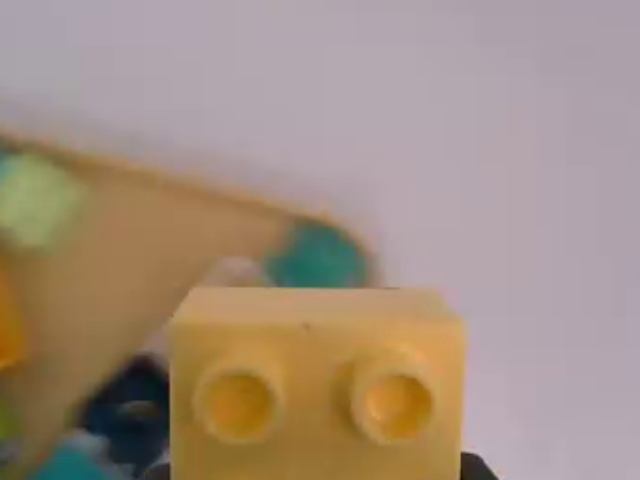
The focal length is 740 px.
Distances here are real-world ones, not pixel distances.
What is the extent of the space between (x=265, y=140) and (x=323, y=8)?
0.07m

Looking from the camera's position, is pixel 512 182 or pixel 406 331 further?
pixel 512 182

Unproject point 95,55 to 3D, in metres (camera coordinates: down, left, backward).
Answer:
(-0.086, 0.105, -0.342)

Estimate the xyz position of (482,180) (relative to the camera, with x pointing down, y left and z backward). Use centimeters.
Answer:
(-2.7, -7.3, -33.4)

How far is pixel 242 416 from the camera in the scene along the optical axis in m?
0.08

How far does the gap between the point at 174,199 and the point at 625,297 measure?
20.2cm

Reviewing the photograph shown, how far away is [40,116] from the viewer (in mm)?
334

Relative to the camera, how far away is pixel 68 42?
1.125ft

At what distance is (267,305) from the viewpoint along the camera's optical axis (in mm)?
87

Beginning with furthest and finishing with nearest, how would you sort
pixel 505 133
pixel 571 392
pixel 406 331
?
pixel 505 133
pixel 571 392
pixel 406 331

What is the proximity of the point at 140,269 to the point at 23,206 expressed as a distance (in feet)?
0.18

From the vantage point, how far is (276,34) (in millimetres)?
347

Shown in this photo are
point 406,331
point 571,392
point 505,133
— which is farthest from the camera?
point 505,133

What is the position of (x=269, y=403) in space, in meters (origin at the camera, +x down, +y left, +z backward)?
(0.018, 0.006, -0.081)

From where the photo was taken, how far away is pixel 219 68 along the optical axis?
342 millimetres

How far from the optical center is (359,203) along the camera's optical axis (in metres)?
0.33

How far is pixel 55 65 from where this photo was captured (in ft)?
1.12

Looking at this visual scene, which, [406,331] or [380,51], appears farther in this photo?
[380,51]

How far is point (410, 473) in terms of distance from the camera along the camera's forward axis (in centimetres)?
8.2

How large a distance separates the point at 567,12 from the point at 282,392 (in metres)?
0.33

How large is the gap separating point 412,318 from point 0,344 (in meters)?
0.25

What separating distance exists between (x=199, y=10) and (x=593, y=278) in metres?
0.22

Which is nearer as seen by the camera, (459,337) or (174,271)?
(459,337)
